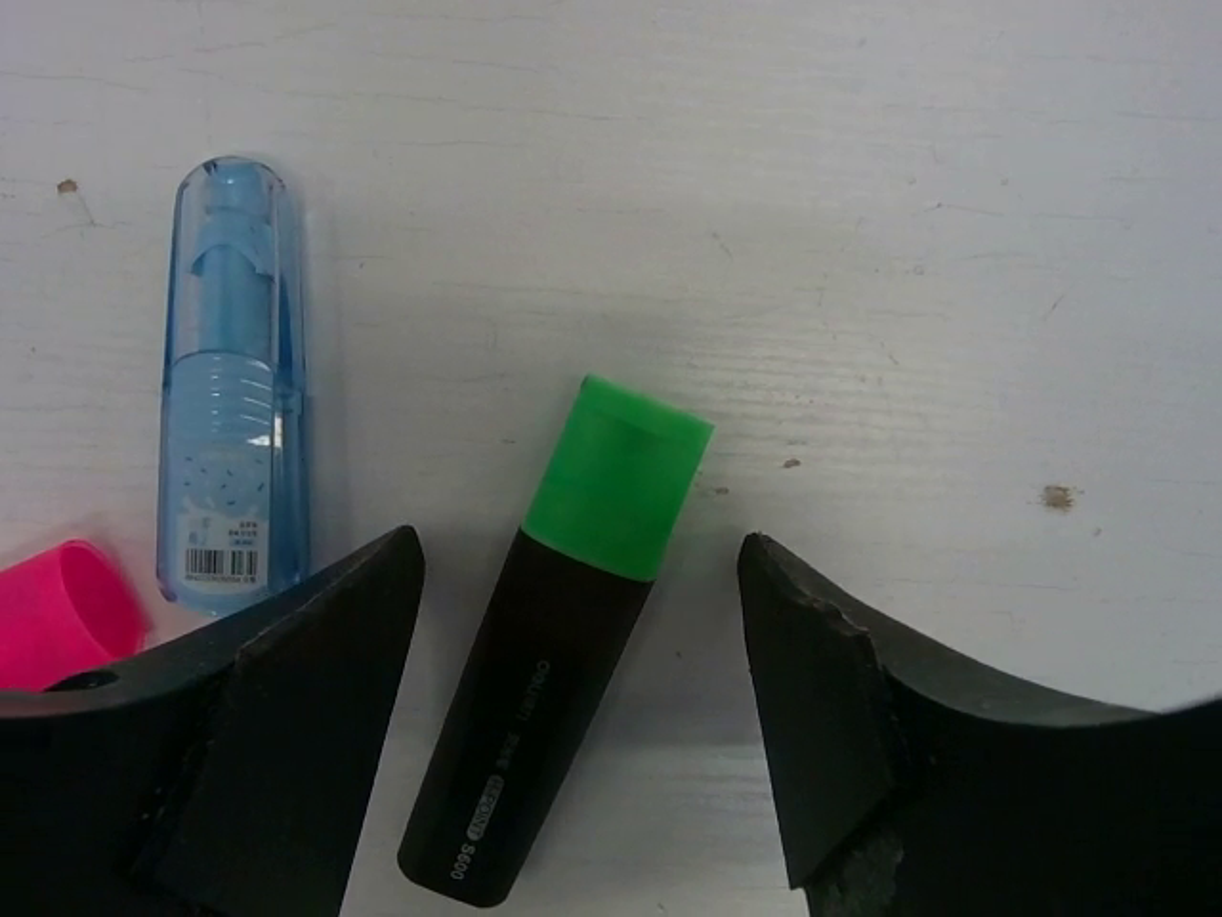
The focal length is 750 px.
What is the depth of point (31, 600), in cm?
13.3
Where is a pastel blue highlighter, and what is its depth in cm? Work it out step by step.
Position in the image: (233, 381)
Opposite edges: (161, 386), (306, 386)
Apparent size = 306 − 161 = 145 px
Actual size ≈ 2.5 cm
Depth = focal length × actual size / apparent size = 750 × 2.5 / 145 = 12.9 cm
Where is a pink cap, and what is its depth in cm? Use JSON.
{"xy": [67, 606], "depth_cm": 13.4}
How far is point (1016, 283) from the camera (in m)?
0.150
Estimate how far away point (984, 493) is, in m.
0.153
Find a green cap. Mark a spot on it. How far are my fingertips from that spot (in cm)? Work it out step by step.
Where the fingertips would meet: pixel (579, 553), depth ≈ 14.9 cm
Green cap: pixel (606, 474), depth ≈ 13.5 cm
Forward = object depth − fingertip depth = 13.5 − 14.9 = -1.4 cm
Right of the fingertips ≈ 0.5 cm
Down from the fingertips ≈ -1.6 cm
Distance = √(forward² + right² + down²) = √((-1.4)² + 0.5² + (-1.6)²) = 2.2 cm
